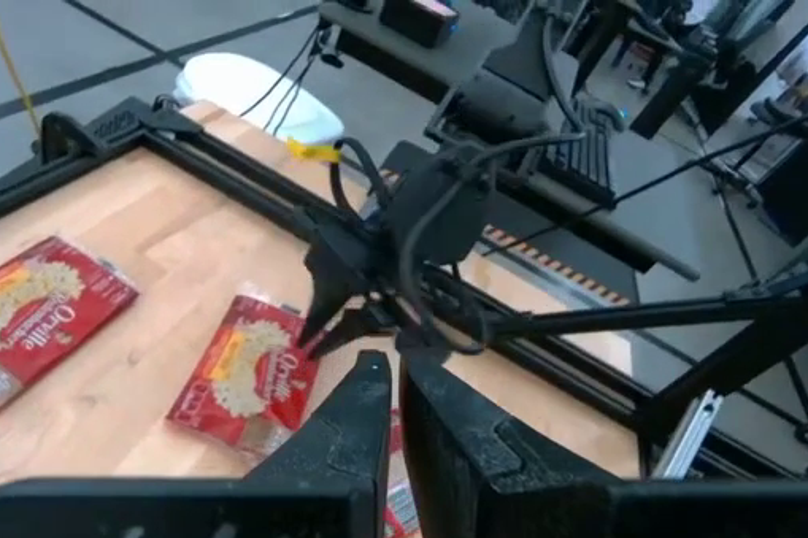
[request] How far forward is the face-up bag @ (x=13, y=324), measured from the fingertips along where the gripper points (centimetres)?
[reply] 28.3 centimetres.
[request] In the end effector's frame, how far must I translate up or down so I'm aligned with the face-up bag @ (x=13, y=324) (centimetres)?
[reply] Down 11.2 centimetres.
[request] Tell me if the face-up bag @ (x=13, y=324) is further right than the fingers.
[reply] No.
